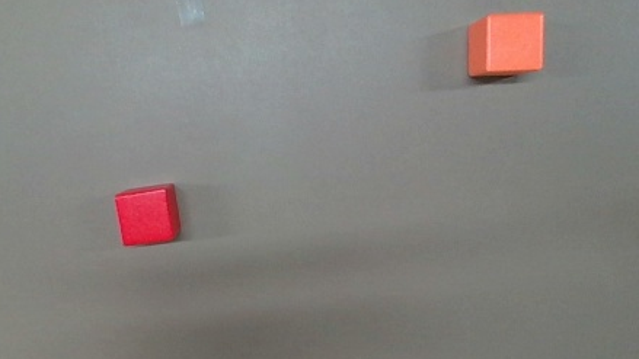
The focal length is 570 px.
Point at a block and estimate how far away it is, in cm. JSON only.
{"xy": [507, 42], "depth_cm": 49.2}
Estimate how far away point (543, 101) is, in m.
0.54
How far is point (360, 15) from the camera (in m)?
0.53
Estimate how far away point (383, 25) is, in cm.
53.3
